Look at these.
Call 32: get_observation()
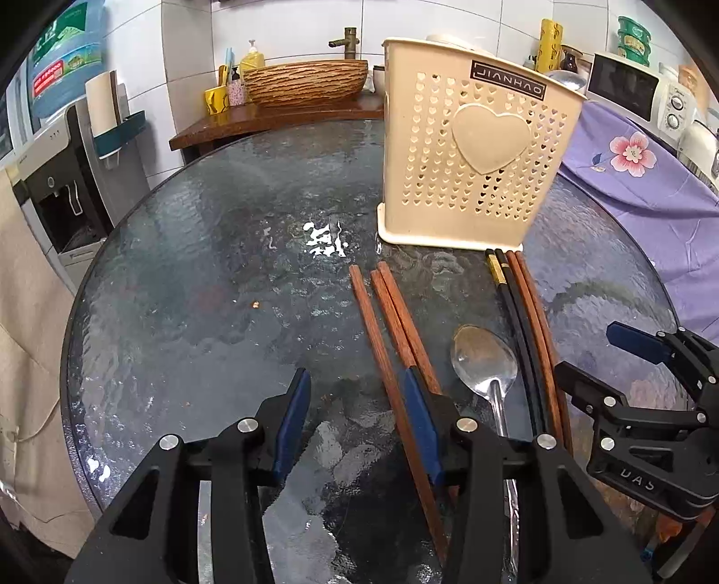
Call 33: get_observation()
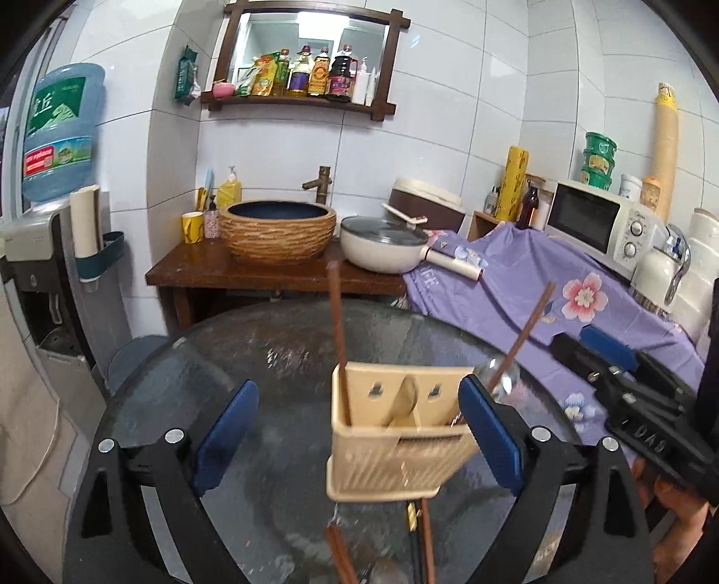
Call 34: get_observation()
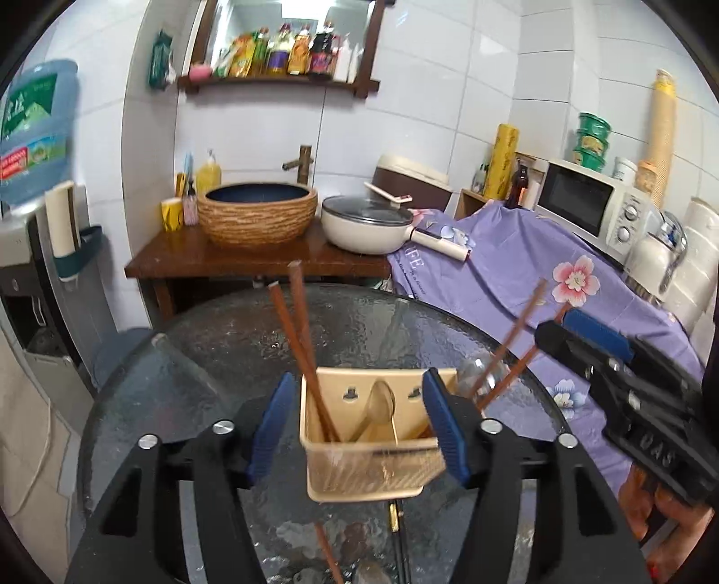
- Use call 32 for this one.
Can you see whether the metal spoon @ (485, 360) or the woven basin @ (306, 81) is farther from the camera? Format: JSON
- {"value": "woven basin"}
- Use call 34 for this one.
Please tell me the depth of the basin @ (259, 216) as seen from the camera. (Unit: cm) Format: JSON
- {"value_cm": 64.9}
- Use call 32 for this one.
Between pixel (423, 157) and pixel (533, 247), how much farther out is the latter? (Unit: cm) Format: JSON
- {"value_cm": 6.9}
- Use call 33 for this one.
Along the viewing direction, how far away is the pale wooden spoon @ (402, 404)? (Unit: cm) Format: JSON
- {"value_cm": 24.4}
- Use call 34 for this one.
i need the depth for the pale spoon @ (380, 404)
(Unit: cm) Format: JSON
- {"value_cm": 22.6}
